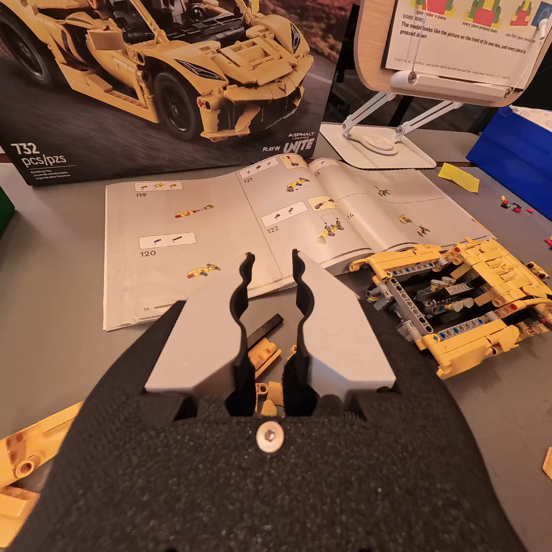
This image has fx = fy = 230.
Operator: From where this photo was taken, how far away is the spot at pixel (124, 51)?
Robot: around 21.1 cm
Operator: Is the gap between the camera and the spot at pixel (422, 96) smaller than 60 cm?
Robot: yes
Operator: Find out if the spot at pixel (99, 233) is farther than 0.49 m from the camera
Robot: no
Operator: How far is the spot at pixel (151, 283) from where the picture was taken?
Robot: around 21.0 cm
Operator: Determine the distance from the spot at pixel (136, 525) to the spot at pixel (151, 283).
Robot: around 19.7 cm
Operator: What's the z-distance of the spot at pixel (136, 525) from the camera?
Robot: around 3.9 cm
